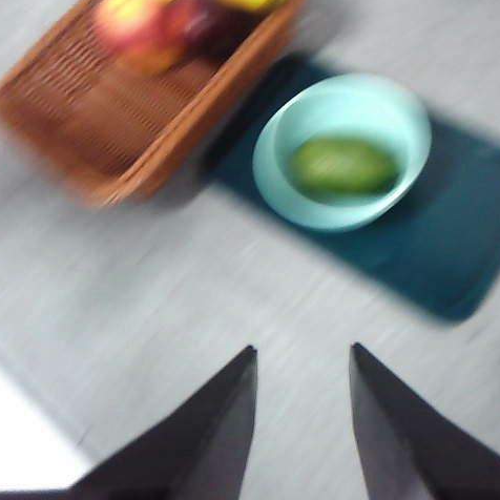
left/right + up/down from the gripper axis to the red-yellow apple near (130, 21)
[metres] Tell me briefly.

Move 0.153 metres left and 0.106 metres up.

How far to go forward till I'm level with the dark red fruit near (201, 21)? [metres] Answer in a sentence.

Along the gripper's pointing direction, the dark red fruit near (201, 21) lies ahead of the fingertips by 0.374 metres.

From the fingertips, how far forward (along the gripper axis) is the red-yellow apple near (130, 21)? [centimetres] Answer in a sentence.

The approach-axis offset between the TCP and the red-yellow apple near (130, 21) is 36.7 centimetres.

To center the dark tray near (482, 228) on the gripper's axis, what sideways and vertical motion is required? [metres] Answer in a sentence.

It's 0.140 metres right and 0.048 metres down in the gripper's frame.

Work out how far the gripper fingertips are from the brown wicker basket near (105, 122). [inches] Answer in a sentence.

The straight-line distance between the gripper tips and the brown wicker basket near (105, 122) is 16.8 inches.

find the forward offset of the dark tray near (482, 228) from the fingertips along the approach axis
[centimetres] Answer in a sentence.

Ignoring sideways offset, the dark tray near (482, 228) is ahead of the fingertips along the tool axis by 24.5 centimetres.

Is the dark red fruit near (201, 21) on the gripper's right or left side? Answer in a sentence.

The dark red fruit near (201, 21) is positioned to the gripper's left.

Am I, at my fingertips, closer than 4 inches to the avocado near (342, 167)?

nope

